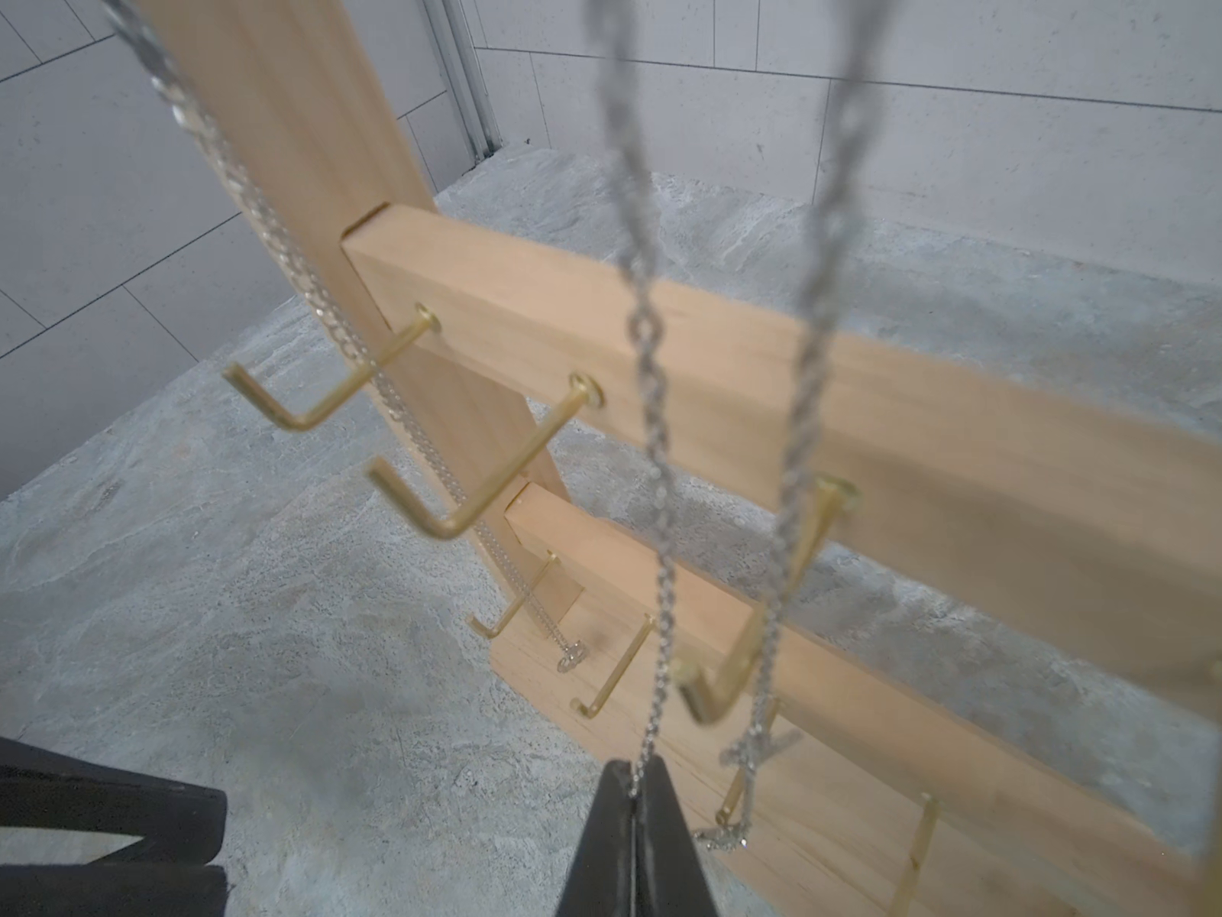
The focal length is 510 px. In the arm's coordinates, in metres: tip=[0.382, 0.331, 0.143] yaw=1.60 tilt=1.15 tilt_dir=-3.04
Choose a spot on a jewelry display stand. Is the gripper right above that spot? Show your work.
Jewelry display stand: pixel (953, 459)
Spot straight below the gripper: (686, 858)
Error right in the image ≈ 0.043 m
Error up in the image ≈ 0.016 m
Image right, in the arm's axes = (cos(yaw), sin(yaw)) = (cos(1.60), sin(1.60)) = (-0.029, 1.000)
Image up, in the arm's axes = (-sin(yaw), cos(yaw)) = (-1.000, -0.029)
Move = error right · image right + error up · image up = 0.043 · (-0.029, 1.000) + 0.016 · (-1.000, -0.029) = (-0.017, 0.043) m
Target = tip + move = (0.382, 0.331) + (-0.017, 0.043) = (0.365, 0.374) m
Distance to move = √((-0.017)² + 0.043²) = 0.046 m
Lined up (within 0.02 m)? 0.046 ≥ 0.02, so no
